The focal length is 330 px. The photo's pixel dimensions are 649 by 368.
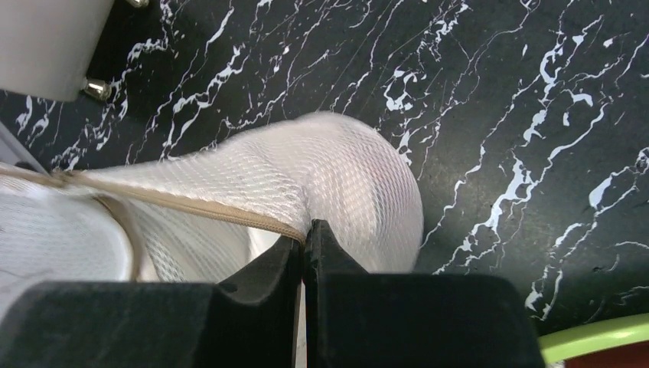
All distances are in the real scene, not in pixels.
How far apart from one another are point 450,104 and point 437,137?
32 millimetres

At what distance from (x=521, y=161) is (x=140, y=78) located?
43.9cm

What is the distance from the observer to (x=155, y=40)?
1.353ft

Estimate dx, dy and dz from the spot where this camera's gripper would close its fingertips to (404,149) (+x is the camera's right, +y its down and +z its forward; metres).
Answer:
(0.083, -0.053, 0.161)

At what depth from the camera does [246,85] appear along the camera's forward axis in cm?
36.8

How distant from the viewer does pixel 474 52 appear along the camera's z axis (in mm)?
297

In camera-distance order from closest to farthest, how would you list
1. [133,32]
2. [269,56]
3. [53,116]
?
[269,56]
[133,32]
[53,116]

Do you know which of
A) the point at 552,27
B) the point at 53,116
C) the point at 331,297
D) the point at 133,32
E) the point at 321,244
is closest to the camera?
the point at 331,297

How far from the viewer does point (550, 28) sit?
279mm

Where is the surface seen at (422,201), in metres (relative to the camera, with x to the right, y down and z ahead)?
(0.089, 0.013, 0.303)

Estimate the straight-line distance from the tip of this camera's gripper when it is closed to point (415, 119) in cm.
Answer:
20.2

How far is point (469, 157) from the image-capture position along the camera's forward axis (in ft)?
0.961

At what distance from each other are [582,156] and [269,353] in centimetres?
30.5

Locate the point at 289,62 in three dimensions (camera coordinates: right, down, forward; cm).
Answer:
(-3.8, -13.3, 35.3)

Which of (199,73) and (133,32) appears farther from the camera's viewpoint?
(133,32)

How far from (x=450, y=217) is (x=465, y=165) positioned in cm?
4.7

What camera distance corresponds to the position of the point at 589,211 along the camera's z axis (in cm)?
26.3

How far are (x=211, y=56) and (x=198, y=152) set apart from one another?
0.113m

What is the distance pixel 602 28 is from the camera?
0.879 feet

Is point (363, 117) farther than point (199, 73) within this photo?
No

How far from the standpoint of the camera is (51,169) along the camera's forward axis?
17.94 inches

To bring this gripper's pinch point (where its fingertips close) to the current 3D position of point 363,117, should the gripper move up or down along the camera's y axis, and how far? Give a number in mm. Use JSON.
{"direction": "up", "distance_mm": 85}

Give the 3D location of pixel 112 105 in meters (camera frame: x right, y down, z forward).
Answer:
(-0.278, -0.107, 0.429)

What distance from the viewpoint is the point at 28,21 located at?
30.4cm

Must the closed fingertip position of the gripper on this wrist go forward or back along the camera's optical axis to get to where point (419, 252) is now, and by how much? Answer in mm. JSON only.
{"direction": "forward", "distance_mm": 150}

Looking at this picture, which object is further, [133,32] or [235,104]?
[133,32]

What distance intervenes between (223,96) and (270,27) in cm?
9.2
